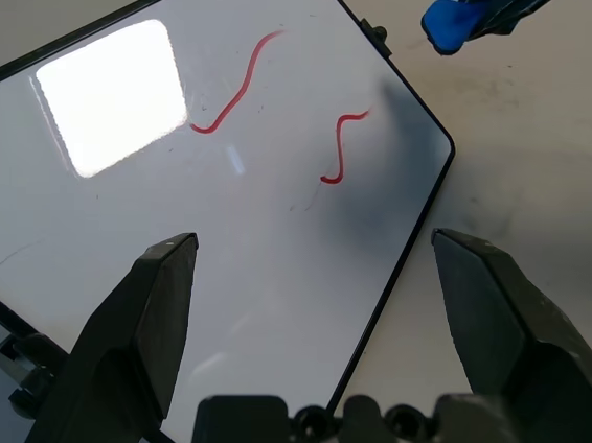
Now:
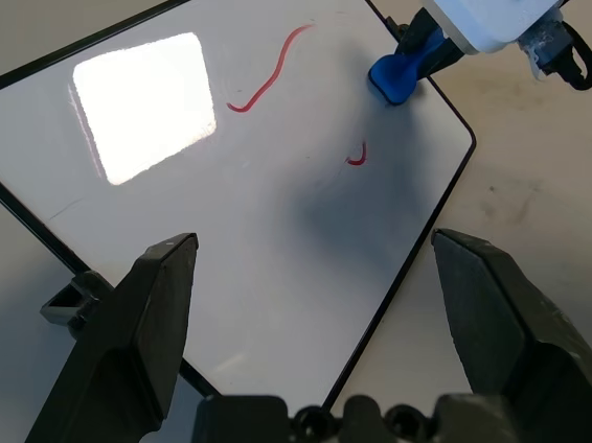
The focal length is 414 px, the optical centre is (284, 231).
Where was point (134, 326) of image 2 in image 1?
on the gripper
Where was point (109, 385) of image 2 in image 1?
on the gripper
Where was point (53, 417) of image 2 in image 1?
on the gripper
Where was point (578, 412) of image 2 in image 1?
on the gripper
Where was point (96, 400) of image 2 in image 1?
on the gripper
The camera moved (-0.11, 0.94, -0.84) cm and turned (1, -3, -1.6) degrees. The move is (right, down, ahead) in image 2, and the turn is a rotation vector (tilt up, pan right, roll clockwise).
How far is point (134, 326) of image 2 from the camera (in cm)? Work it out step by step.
Same point in image 1: it moves with the camera, so can't triangulate
Depth by eye ~ 5.5 cm
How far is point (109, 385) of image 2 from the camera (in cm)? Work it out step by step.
Same point in image 1: it moves with the camera, so can't triangulate
Depth by eye ~ 5.3 cm
